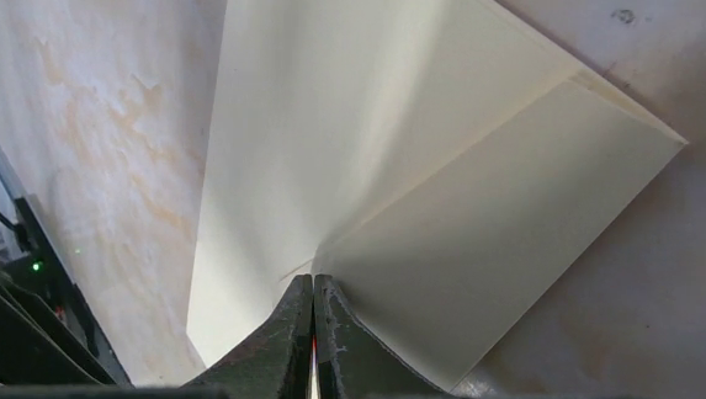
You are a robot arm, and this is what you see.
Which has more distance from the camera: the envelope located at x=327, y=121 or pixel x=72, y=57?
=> Pixel x=72, y=57.
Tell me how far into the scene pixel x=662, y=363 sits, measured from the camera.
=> 8.6 cm.
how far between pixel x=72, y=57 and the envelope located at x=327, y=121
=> 20.7 cm.
